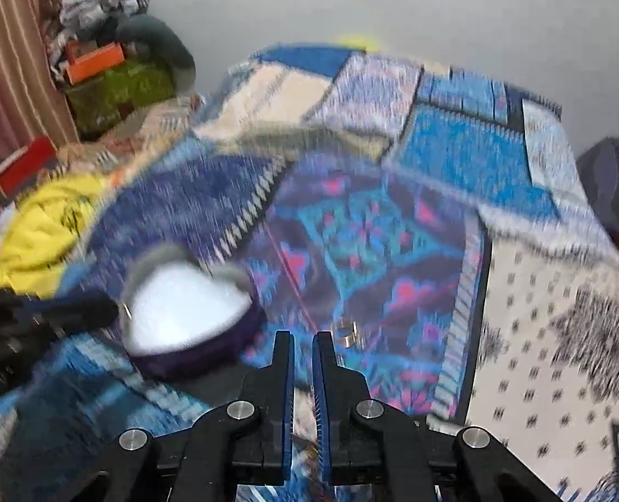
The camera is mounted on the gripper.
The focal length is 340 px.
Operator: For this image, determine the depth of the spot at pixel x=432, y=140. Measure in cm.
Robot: 53.2cm
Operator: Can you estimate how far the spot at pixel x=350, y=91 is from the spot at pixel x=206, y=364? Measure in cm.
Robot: 60.8cm
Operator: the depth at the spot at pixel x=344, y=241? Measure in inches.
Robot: 10.8in
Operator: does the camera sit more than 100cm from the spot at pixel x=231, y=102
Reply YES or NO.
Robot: NO
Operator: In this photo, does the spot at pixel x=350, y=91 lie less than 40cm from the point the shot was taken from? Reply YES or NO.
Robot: NO
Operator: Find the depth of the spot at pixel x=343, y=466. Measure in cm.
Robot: 6.5cm
